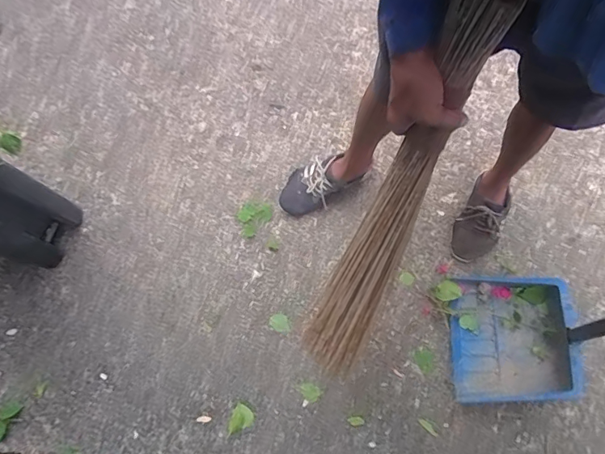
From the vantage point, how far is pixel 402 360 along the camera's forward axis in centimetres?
106.8

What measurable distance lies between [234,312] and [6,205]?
0.53m

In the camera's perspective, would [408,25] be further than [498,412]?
No

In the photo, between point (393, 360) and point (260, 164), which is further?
point (260, 164)

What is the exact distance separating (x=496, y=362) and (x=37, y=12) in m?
1.73

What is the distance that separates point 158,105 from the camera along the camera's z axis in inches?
52.80

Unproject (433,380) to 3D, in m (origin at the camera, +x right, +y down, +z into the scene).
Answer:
(0.300, 0.350, 1.054)

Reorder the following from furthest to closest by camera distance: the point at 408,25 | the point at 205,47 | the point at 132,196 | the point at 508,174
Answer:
1. the point at 205,47
2. the point at 132,196
3. the point at 508,174
4. the point at 408,25

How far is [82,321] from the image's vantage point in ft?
3.82

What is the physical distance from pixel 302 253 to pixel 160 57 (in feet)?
2.50

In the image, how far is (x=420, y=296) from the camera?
3.629 ft

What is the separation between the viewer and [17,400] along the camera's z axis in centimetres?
112.1

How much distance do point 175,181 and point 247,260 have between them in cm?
30.6

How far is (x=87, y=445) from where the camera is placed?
1.08 metres

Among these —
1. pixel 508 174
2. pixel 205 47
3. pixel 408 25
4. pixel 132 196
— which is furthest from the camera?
pixel 205 47

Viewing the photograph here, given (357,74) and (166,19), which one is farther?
(166,19)

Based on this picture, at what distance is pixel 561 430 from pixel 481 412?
0.17 meters

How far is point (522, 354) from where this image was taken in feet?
3.24

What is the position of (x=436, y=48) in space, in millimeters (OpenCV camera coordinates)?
(143, -190, 473)

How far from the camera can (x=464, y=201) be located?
3.756 ft

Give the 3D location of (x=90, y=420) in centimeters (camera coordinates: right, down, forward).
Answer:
(-47.4, 43.3, 109.7)

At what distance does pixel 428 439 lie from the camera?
1.03m

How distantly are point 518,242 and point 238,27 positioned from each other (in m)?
1.02
